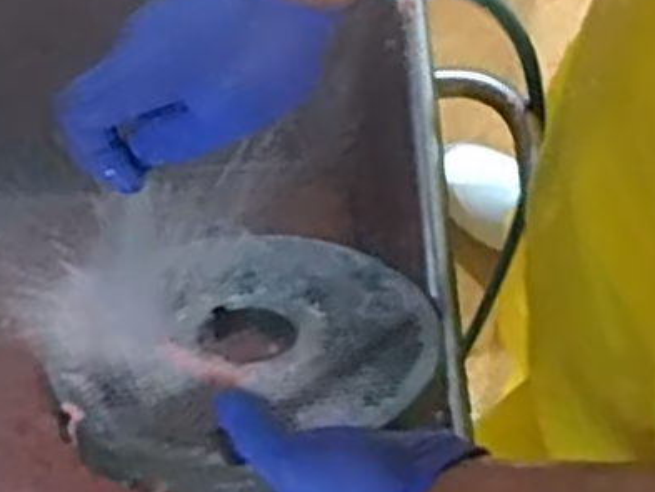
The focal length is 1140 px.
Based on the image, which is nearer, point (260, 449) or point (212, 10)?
point (212, 10)

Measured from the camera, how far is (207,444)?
56.0 cm

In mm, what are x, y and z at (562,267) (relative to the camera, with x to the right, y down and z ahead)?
(114, 10, 548)

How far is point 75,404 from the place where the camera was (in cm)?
59.2

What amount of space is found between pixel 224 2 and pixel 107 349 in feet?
0.760

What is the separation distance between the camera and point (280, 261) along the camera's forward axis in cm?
70.3

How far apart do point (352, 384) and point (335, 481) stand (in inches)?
3.37

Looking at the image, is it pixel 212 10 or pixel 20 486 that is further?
pixel 20 486

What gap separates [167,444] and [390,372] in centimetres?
12.2

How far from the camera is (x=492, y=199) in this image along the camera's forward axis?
4.443 ft

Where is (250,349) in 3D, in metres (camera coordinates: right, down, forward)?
(-0.041, 0.055, 0.630)

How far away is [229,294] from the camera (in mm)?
674

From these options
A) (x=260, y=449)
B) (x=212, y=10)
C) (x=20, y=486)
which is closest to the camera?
(x=212, y=10)

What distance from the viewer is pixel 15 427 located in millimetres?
1140

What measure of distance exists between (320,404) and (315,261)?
0.456ft

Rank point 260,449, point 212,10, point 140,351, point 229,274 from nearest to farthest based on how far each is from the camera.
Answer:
point 212,10
point 260,449
point 140,351
point 229,274

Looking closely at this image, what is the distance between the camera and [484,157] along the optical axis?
1339mm

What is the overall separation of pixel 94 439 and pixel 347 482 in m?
0.136

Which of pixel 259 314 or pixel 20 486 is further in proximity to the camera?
pixel 20 486

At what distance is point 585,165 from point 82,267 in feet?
1.095

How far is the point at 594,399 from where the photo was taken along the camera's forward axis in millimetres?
550

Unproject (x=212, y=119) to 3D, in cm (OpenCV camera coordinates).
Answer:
(-4.8, -5.3, 47.7)

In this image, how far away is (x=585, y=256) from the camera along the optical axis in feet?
1.622
